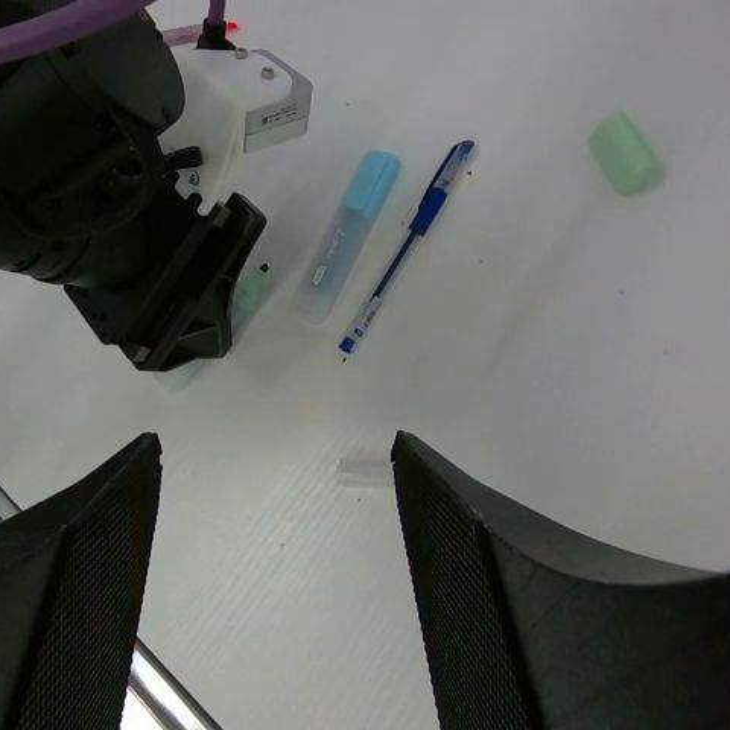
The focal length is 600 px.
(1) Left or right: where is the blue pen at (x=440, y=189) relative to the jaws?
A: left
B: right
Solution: B
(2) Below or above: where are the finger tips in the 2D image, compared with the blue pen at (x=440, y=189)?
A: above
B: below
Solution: B
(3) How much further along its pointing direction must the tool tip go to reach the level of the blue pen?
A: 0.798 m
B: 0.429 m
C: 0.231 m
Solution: C
